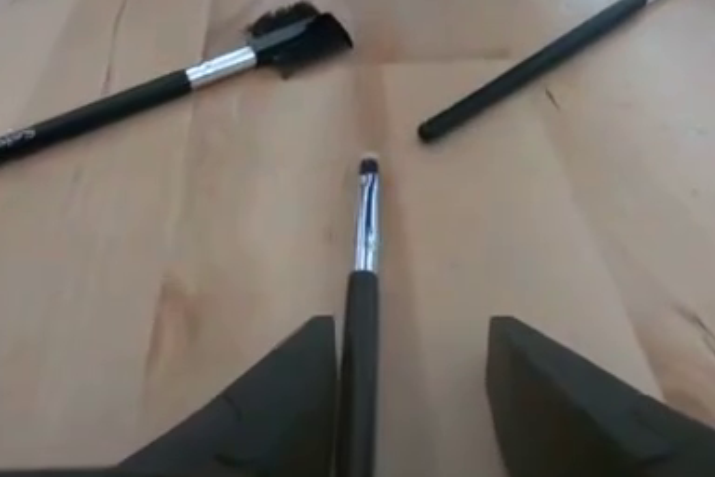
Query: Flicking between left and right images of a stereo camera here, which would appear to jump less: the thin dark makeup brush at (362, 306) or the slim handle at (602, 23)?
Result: the slim handle
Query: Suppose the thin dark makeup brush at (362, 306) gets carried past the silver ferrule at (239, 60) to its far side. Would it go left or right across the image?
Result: left
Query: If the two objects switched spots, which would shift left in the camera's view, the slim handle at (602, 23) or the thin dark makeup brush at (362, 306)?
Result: the slim handle
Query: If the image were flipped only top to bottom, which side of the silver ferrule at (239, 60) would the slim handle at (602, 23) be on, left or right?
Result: right
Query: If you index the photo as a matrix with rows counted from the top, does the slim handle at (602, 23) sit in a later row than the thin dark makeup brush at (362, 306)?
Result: no
